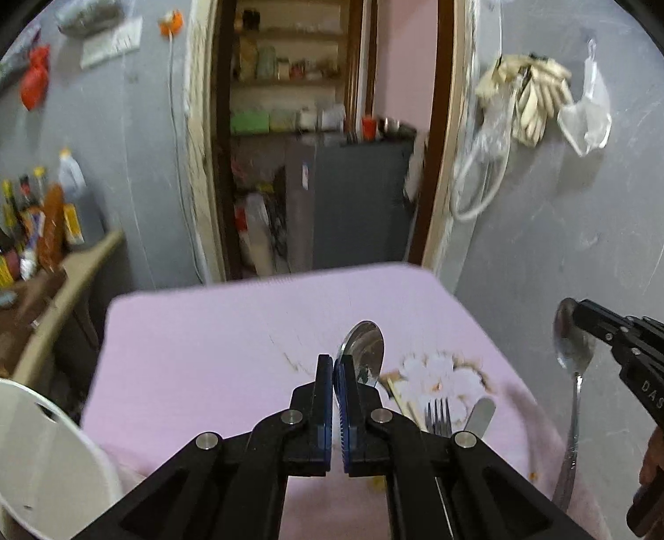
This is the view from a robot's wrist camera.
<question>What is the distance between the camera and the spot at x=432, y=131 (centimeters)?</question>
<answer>76.0 centimeters</answer>
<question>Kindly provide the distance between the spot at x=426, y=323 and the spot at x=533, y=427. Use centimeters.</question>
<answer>18.5 centimeters</answer>
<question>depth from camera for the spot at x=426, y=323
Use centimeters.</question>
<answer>32.0 centimeters</answer>
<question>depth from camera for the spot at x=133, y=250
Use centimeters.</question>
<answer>57.6 centimeters</answer>
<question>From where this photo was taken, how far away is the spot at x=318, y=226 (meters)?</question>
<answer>1.106 meters</answer>
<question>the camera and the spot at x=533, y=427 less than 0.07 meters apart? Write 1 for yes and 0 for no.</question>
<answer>0</answer>
